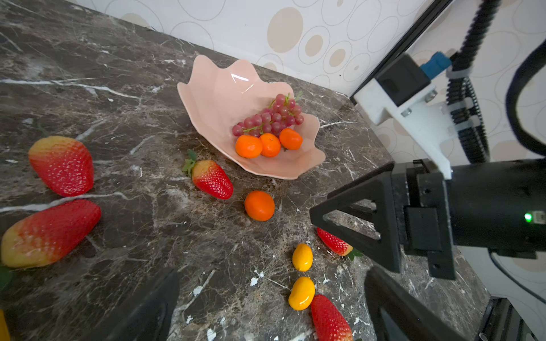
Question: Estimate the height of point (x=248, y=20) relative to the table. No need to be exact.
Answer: 8 cm

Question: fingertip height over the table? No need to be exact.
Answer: 14 cm

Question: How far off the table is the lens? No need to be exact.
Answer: 24 cm

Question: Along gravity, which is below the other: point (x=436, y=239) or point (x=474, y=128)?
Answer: Point (x=436, y=239)

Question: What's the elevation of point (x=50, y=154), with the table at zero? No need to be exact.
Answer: 3 cm

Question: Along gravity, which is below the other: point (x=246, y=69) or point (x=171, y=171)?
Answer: Point (x=171, y=171)

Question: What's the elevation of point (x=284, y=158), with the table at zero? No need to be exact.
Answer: 2 cm

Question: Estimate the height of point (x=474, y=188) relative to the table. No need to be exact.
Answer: 21 cm

